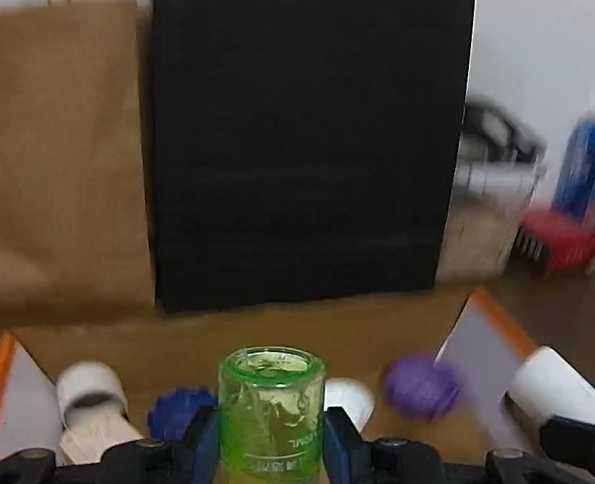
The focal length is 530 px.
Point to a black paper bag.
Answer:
(312,112)

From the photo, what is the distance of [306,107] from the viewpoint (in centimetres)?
40.4

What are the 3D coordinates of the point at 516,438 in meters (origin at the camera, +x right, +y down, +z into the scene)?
(0.148, 0.128, 0.316)

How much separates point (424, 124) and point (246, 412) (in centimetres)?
35.3

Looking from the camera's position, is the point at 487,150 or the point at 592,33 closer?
the point at 487,150

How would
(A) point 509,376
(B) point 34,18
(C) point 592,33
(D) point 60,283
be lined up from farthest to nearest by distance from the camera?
1. (C) point 592,33
2. (D) point 60,283
3. (B) point 34,18
4. (A) point 509,376

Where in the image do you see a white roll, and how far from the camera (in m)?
(91,390), 0.303 m

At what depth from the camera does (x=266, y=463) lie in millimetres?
127

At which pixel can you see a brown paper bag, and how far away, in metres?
(34,148), 0.403 metres

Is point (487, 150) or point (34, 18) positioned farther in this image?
point (487, 150)

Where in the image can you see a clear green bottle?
[271,440]

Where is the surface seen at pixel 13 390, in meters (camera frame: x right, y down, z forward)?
(-0.166, 0.084, 0.270)

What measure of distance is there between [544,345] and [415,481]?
16.35 inches

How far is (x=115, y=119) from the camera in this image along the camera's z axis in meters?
0.405

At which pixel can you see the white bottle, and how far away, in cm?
[568,390], 19.4 cm

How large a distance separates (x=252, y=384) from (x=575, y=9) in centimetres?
61.5

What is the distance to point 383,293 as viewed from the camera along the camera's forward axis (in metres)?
0.497

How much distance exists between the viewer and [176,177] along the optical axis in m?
0.406

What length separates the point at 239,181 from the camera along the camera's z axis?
41.8cm

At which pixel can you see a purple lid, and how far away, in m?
(420, 387), 0.358 m

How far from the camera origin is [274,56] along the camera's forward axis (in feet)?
1.254

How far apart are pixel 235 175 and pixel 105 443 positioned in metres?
0.226

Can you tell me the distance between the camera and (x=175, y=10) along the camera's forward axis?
1.154 feet
